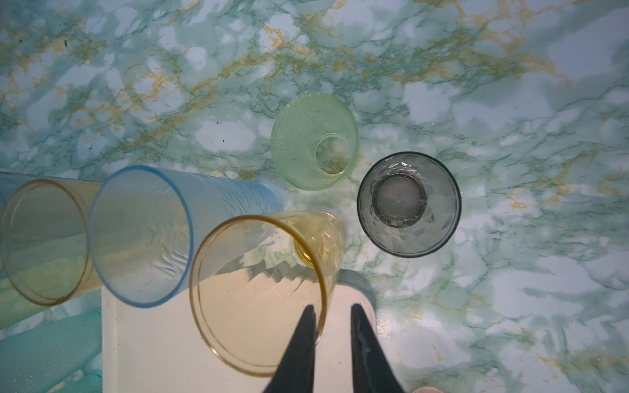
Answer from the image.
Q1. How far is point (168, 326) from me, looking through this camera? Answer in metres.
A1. 0.300 m.

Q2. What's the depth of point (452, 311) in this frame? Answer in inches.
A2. 8.9 in.

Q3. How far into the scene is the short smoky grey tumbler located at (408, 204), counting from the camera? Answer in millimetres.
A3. 230 mm.

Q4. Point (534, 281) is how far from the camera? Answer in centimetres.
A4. 21.2 cm.

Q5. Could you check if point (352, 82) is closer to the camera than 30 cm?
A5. Yes.

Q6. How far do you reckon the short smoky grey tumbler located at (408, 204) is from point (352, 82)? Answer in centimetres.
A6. 14.0 cm.

